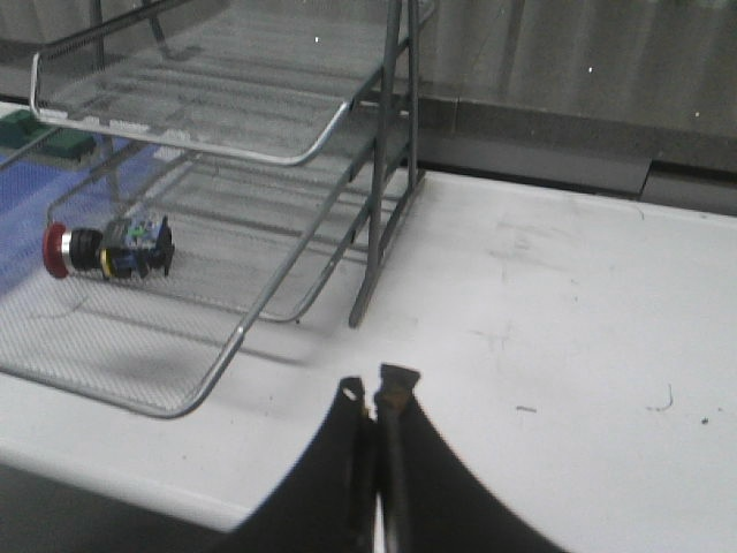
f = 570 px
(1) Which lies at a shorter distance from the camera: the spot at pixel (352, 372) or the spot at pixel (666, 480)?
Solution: The spot at pixel (666, 480).
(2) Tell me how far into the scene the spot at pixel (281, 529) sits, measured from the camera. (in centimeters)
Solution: 6.6 centimeters.
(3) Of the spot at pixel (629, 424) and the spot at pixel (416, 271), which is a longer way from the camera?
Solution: The spot at pixel (416, 271).
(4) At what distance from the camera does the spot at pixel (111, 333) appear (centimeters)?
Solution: 47.5 centimeters.
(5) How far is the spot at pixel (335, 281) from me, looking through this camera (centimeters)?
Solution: 53.7 centimeters.
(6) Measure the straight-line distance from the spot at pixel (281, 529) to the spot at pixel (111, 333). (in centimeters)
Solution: 45.7 centimeters.
